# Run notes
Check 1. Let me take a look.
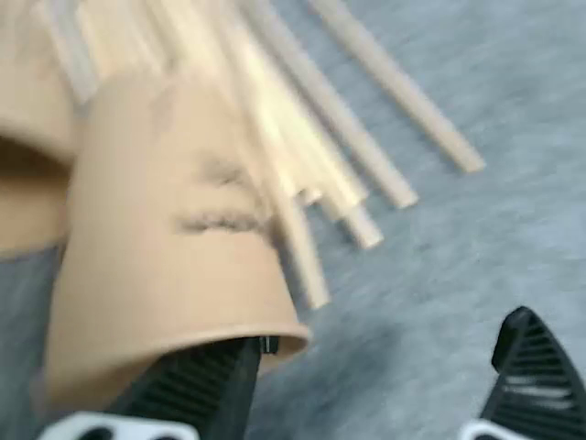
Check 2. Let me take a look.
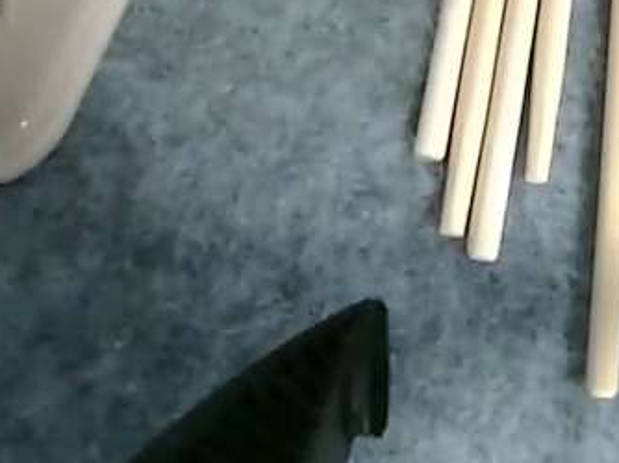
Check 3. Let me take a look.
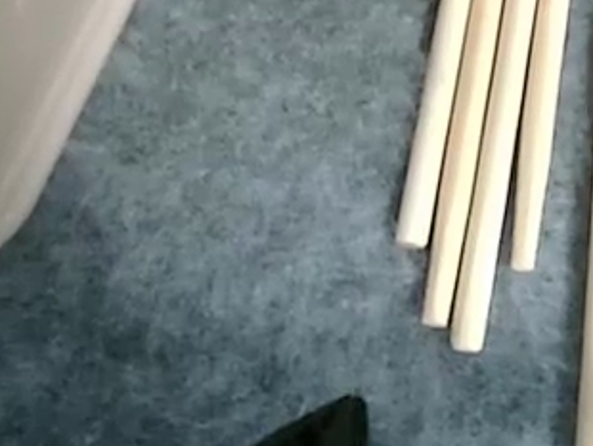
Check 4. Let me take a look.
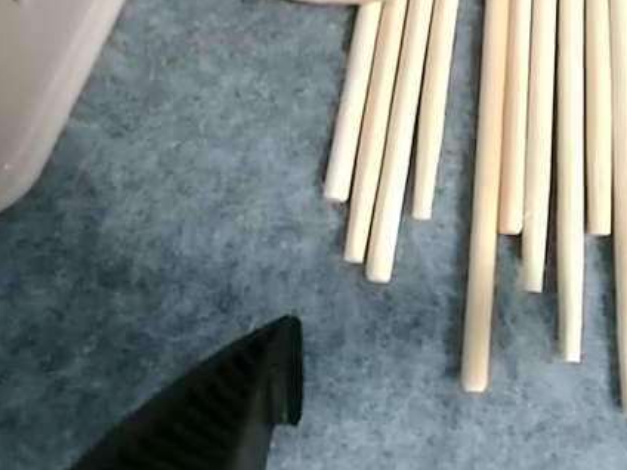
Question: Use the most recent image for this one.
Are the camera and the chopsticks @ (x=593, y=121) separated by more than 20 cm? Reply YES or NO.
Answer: NO

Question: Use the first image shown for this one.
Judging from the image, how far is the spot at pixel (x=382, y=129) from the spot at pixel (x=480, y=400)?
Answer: 11.4 cm

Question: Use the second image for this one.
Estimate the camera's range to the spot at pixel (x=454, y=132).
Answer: 14.6 cm

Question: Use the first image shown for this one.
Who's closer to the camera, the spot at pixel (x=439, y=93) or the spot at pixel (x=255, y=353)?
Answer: the spot at pixel (x=255, y=353)

